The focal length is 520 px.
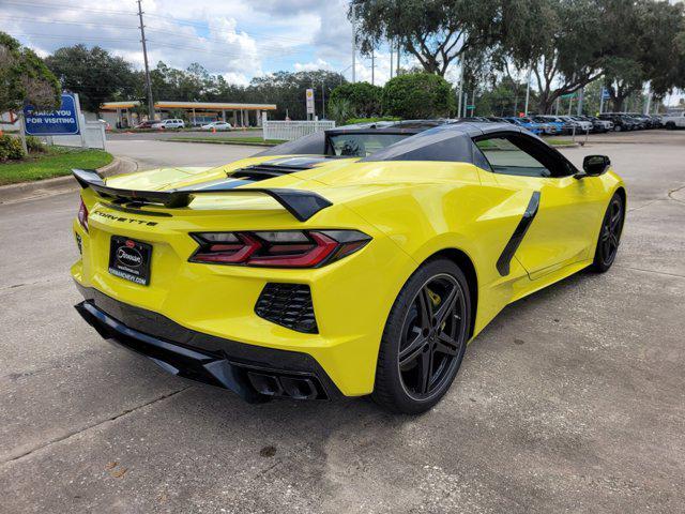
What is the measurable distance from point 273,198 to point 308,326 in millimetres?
505

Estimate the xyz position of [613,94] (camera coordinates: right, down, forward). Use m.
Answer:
(27.33, -16.33, 51.97)

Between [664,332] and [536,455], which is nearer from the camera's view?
[536,455]

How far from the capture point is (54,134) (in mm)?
16516

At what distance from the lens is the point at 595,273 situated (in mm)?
4742

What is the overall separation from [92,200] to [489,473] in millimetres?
2351

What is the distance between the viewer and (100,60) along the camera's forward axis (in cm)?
6869

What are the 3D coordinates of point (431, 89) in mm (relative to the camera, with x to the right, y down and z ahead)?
(4009, -7513, 23141)

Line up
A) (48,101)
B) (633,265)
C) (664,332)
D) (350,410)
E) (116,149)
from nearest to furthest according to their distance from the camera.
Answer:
(350,410)
(664,332)
(633,265)
(48,101)
(116,149)

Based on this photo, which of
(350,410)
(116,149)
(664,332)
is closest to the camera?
(350,410)

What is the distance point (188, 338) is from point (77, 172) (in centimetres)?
135

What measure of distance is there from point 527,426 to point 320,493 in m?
1.06

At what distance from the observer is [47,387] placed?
2.84 m

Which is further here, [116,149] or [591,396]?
[116,149]

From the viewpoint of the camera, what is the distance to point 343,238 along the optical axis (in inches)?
78.4

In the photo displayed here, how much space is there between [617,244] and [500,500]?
146 inches

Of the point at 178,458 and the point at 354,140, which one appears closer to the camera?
the point at 178,458

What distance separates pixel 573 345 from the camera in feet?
10.9

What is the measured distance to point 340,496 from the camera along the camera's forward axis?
2.01m

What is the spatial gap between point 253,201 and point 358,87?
24.8 meters

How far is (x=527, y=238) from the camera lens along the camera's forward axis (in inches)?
128

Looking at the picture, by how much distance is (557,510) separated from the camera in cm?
193

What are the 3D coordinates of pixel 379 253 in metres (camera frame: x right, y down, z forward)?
(0.15, -0.02, 2.08)
